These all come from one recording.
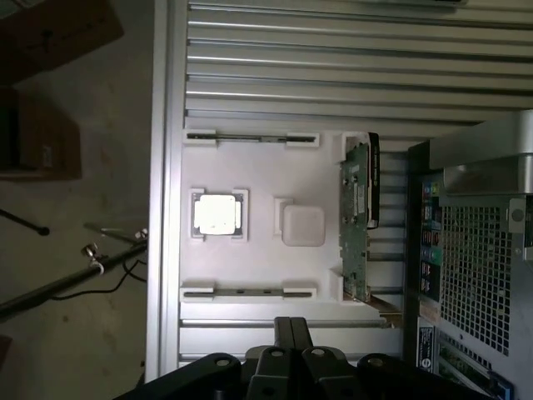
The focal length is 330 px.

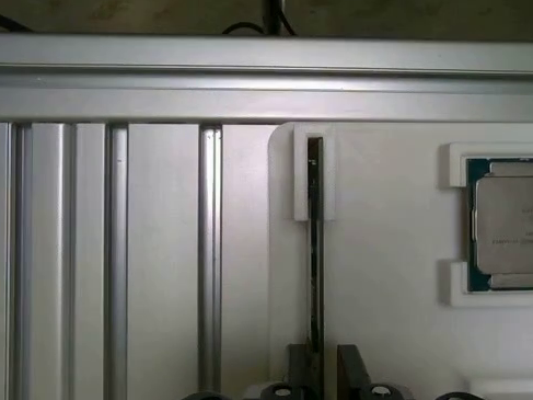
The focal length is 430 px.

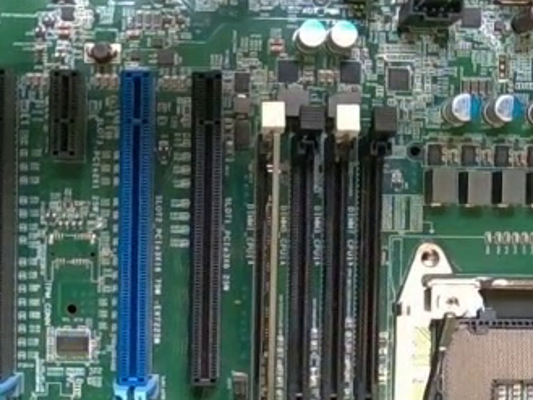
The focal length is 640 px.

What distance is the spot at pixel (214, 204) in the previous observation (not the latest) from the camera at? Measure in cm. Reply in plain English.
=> Around 18.3 centimetres.
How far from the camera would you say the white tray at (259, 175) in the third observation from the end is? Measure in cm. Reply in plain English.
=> Depth: 36.1 centimetres.
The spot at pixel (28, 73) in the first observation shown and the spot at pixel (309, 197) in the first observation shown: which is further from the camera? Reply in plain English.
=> The spot at pixel (28, 73) in the first observation shown, I'd say.
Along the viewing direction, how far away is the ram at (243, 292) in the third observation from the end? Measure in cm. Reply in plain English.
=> I'd estimate 35.6 centimetres.
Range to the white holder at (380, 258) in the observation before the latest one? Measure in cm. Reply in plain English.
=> Its depth is about 17.3 centimetres.
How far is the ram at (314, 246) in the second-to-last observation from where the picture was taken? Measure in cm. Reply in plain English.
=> The ram at (314, 246) in the second-to-last observation sits about 16.4 centimetres away.
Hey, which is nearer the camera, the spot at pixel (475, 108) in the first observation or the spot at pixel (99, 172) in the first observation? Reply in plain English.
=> That's the spot at pixel (475, 108) in the first observation.
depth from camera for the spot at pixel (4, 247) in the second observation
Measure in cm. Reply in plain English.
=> 18.4 centimetres, roughly.
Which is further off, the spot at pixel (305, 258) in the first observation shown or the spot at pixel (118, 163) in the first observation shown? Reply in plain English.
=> The spot at pixel (118, 163) in the first observation shown is farther.
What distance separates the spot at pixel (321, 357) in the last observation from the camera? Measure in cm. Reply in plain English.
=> Looks like 19.4 centimetres.
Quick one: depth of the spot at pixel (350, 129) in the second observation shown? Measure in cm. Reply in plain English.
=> Around 17.6 centimetres.
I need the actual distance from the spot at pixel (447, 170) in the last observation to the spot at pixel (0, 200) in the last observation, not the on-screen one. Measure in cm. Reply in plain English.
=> I get 13.4 centimetres.
